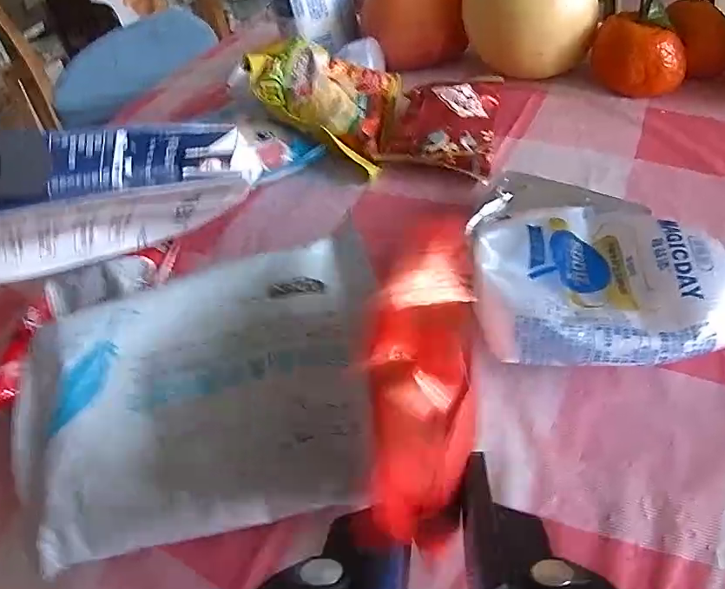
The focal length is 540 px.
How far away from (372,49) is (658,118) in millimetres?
167

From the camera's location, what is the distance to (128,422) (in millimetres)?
149

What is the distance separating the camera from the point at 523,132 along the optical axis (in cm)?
25.2

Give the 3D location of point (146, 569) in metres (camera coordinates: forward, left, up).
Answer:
(0.143, 0.072, -0.084)

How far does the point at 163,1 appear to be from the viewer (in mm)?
1222

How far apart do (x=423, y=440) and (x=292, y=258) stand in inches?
3.64

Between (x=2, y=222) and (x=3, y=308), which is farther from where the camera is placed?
(x=3, y=308)

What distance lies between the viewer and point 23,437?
0.159 m

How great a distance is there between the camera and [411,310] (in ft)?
0.409

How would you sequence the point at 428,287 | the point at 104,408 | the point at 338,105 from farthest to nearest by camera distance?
the point at 338,105 > the point at 104,408 > the point at 428,287

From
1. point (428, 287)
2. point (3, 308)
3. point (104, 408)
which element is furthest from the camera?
point (3, 308)

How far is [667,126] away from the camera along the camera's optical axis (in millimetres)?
232

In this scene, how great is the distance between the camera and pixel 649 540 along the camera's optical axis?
4.45 inches

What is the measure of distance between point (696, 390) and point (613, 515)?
0.050 m

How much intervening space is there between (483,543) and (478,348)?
9.0 cm

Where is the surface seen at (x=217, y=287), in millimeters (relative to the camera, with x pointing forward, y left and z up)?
(175, 49, 3)

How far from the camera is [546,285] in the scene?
0.141m

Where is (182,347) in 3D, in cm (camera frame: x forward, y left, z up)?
(16.3, 5.8, -1.6)

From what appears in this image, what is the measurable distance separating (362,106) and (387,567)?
0.727 ft

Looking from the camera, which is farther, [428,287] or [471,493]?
[428,287]

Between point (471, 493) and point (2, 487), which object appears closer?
point (471, 493)

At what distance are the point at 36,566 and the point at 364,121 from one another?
23.8 cm

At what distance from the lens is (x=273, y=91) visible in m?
0.250
